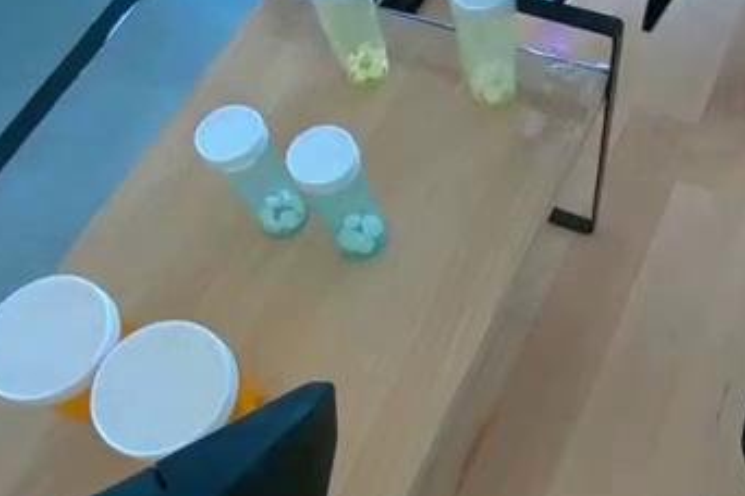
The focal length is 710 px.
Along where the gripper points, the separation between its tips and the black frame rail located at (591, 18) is 23.9 centimetres.
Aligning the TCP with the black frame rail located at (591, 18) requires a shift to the right.
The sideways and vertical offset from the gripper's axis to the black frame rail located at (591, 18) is 3.9 centimetres to the right and 6.6 centimetres up.
